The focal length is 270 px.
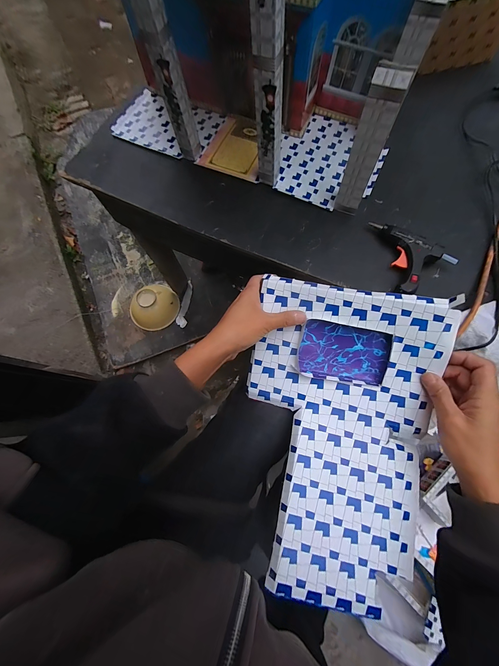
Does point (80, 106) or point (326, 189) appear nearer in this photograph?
point (326, 189)

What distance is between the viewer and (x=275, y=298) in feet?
1.222

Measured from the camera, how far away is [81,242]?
1090 millimetres

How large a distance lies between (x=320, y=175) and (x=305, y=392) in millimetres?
410

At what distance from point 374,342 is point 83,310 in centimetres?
99.4

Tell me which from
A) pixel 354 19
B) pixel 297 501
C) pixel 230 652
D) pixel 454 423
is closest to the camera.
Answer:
pixel 230 652

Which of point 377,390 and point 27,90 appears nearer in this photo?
point 377,390

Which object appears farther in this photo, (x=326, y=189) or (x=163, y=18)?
(x=326, y=189)

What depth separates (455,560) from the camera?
0.901 feet

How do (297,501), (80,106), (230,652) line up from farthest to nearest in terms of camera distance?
(80,106) > (297,501) > (230,652)

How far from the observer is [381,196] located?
1.594 ft

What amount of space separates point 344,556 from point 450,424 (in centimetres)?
19.8

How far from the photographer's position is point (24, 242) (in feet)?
3.233

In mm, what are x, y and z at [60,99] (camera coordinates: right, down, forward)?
(-955, -1183, 1372)

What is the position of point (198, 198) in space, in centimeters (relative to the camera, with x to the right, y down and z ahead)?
(-9.4, -25.3, 50.4)

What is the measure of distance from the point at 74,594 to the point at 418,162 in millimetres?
717

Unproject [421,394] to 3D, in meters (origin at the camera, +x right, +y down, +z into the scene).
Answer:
(0.219, 0.079, 0.337)

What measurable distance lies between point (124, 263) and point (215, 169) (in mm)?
678

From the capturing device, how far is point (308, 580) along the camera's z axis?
0.303 metres

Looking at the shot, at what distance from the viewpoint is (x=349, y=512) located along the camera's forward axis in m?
0.327

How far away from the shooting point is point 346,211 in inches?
18.92

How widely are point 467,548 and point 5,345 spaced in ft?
3.887

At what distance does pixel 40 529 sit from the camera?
0.193m
